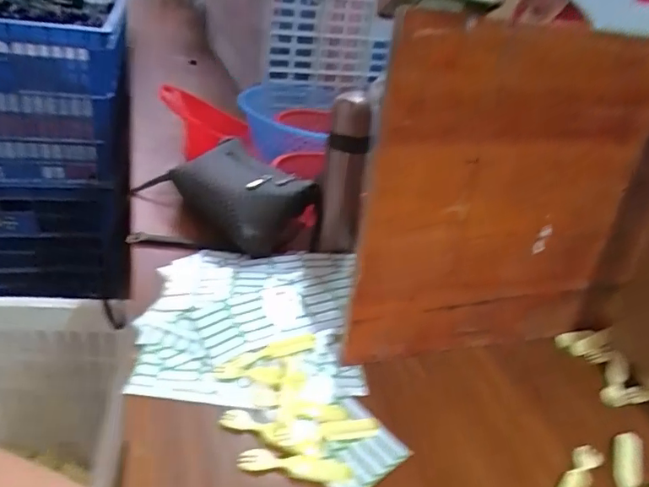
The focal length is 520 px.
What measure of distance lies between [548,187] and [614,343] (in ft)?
0.964

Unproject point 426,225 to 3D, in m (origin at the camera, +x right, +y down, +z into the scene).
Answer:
(0.107, -0.019, 0.551)

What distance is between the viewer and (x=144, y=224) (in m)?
0.926

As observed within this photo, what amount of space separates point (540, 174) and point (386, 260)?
199 mm

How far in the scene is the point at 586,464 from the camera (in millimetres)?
550

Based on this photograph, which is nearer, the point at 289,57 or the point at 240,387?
the point at 240,387

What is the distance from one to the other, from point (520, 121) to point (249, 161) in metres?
0.474

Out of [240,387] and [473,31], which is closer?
[473,31]

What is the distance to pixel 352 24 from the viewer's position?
1317 mm

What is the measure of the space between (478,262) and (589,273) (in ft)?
0.610

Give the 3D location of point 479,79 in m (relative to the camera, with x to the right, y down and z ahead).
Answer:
(0.143, -0.150, 0.481)

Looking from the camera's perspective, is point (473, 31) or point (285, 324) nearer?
point (473, 31)

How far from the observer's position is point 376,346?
62.7cm

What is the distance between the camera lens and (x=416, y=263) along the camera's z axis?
58.0 centimetres

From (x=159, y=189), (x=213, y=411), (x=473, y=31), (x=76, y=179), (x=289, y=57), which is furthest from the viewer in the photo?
(x=76, y=179)

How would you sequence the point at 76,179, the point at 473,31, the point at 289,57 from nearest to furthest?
the point at 473,31
the point at 289,57
the point at 76,179

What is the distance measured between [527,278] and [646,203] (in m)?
0.180

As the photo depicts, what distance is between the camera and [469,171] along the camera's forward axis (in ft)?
1.773

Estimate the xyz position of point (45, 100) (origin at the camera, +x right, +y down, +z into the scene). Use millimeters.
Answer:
(-736, -376, 1381)

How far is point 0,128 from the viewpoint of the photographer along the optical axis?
1.395 meters

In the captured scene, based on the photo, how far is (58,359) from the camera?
1003 millimetres

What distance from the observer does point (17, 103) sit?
1.370 meters

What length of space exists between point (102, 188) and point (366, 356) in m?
1.199
